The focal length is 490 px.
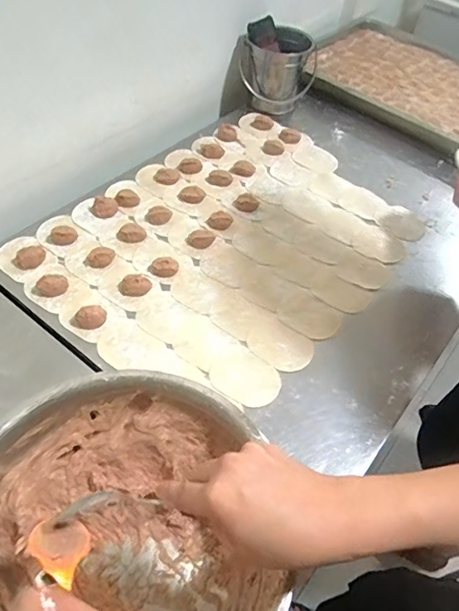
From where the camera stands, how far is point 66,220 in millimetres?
778

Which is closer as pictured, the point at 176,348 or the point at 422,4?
the point at 176,348

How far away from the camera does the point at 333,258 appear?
0.783 meters

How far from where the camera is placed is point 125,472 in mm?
497

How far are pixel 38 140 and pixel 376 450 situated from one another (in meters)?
0.714

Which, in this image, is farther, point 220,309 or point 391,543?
point 220,309

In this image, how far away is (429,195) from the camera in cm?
90.0

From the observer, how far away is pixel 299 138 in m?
0.976

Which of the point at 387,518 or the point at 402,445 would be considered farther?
the point at 402,445

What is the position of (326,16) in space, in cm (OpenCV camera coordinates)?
(24.8, -74.2, 125.2)

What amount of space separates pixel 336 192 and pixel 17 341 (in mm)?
590

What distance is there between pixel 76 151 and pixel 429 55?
93.0 cm

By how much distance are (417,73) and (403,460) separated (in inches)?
41.88

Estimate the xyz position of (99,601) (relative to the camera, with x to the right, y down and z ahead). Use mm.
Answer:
(-122, 279, 462)

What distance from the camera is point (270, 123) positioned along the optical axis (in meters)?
1.013

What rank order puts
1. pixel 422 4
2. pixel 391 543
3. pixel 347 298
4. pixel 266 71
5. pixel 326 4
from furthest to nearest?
pixel 422 4, pixel 326 4, pixel 266 71, pixel 347 298, pixel 391 543

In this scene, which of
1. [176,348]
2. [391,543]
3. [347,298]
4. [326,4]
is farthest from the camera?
[326,4]

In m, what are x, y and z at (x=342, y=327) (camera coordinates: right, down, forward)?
(0.160, 0.032, 0.691)

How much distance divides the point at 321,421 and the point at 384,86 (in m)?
0.855

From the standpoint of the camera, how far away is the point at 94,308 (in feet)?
2.137

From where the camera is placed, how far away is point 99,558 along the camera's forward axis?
486 millimetres

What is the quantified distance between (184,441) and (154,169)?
0.545 metres

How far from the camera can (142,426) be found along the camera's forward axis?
49.0 cm
